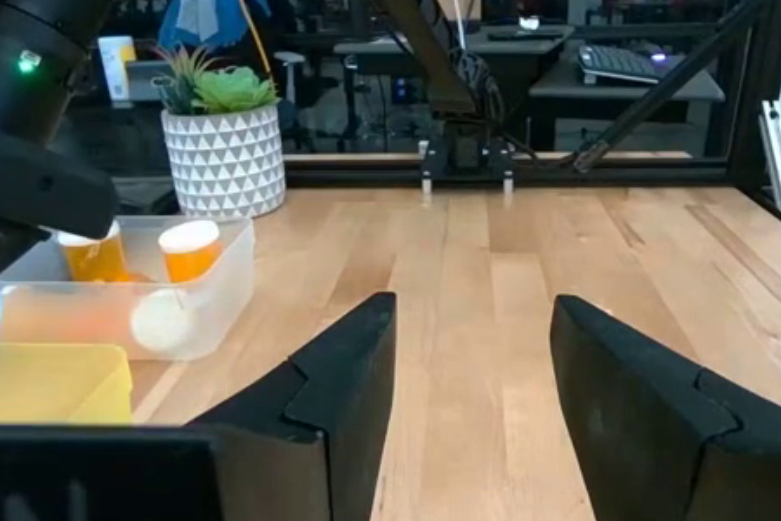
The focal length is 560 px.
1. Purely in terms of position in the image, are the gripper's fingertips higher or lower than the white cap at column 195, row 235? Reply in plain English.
The gripper's fingertips are lower in the image.
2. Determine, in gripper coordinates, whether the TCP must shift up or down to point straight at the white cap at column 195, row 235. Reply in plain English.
In the gripper frame, the vertical direction toward the white cap at column 195, row 235 is down.
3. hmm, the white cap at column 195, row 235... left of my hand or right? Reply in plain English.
To line up with the white cap at column 195, row 235, the gripper must shift left.
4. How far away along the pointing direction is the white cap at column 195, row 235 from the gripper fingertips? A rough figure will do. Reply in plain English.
The fingertips would draw even with the white cap at column 195, row 235 after a forward move of 0.32 meters.
